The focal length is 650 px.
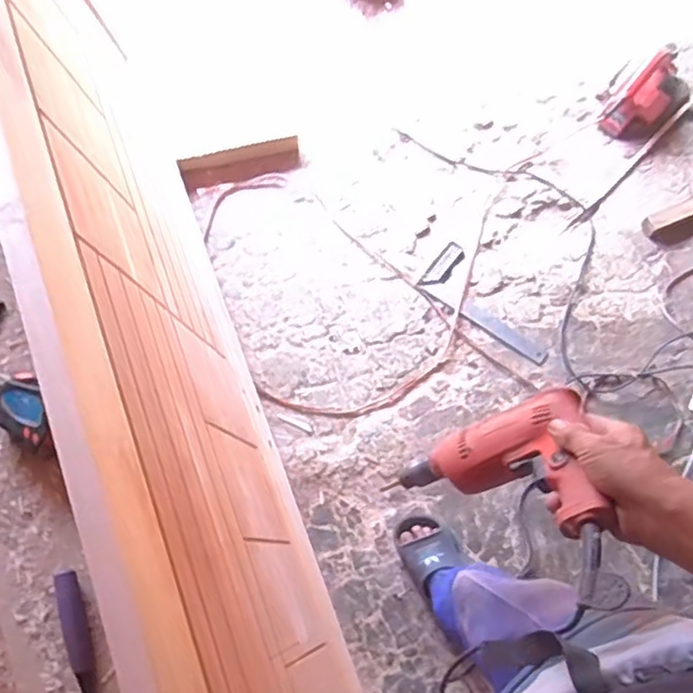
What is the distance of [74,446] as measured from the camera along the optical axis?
2.081ft

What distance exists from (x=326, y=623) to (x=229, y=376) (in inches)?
20.35

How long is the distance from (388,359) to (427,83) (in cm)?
77.0

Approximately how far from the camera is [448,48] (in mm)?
1842

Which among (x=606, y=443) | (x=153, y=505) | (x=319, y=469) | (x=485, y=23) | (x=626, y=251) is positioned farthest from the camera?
(x=485, y=23)

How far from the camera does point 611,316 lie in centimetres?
152.8

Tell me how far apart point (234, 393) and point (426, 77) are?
1.04 meters

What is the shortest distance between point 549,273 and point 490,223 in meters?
0.19

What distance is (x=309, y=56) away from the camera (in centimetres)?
181.4

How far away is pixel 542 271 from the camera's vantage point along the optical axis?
1586 mm

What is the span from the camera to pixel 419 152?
68.08 inches

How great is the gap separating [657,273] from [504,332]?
0.41 meters

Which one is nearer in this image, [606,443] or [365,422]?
[606,443]

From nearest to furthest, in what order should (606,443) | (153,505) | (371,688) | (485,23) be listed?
(606,443), (153,505), (371,688), (485,23)

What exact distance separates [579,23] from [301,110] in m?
0.81

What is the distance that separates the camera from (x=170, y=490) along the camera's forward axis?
30.55 inches

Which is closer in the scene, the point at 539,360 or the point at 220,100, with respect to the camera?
the point at 539,360

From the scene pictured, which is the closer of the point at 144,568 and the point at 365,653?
the point at 144,568

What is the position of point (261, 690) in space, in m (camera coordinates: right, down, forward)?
(-0.108, 0.434, 0.767)

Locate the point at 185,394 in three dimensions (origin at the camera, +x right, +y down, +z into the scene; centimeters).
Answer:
(-24.3, 7.7, 98.8)

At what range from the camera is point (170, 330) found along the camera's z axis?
3.426ft

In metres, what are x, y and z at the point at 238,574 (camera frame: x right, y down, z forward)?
(-0.150, 0.318, 0.867)

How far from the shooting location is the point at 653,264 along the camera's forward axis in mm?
1588
